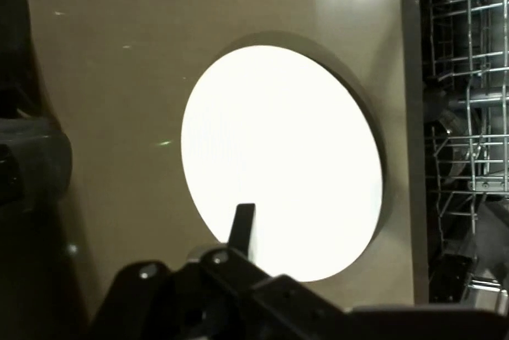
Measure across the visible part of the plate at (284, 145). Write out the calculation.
True span ≈ 19.8 cm
Opposite edges: (188, 99), (378, 223)
Apparent span = √((378 - 188)² + (223 - 99)²) = 227 px
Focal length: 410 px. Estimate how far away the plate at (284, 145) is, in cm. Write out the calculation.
Depth = focal length × true span / apparent span = 410 × 19.8 / 227 = 35.8 cm
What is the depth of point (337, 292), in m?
0.365
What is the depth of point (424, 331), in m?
0.089
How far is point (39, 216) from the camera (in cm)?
63.2
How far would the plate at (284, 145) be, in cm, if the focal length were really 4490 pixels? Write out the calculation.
Depth = focal length × true span / apparent span = 4490 × 19.8 / 227 = 391.6 cm
